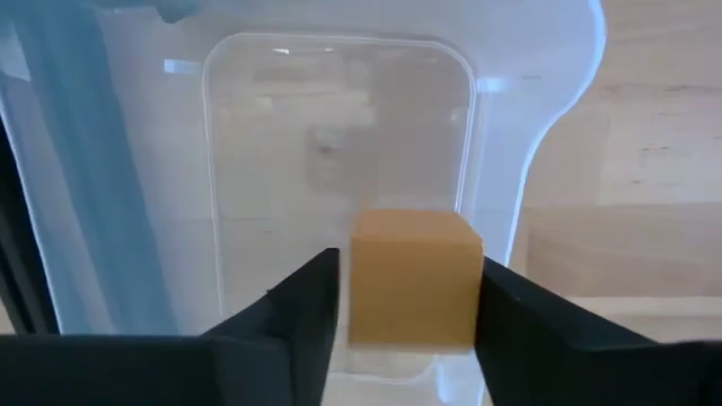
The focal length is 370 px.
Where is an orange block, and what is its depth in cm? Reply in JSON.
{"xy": [411, 277], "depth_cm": 8.6}
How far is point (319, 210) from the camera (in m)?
0.186
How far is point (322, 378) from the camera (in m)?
0.090
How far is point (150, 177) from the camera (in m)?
0.187
